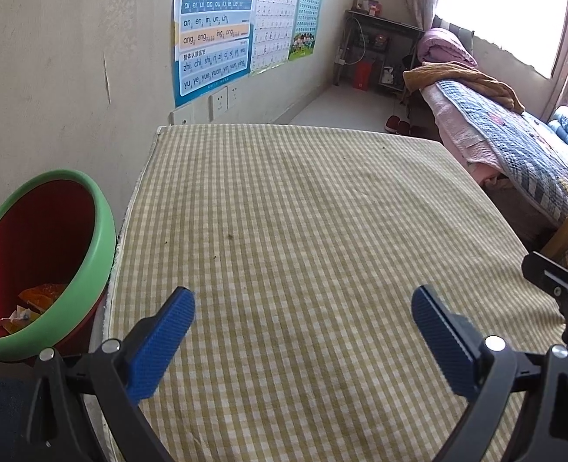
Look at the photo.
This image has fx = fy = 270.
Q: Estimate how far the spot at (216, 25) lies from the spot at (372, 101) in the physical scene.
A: 173.2 centimeters
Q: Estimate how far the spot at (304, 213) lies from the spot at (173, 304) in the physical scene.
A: 21.8 centimeters
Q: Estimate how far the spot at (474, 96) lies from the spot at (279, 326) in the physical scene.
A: 132.4 centimeters
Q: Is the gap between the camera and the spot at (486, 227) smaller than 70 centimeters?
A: yes
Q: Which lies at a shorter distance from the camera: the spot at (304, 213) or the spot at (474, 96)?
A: the spot at (304, 213)
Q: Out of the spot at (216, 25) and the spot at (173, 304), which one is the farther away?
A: the spot at (216, 25)
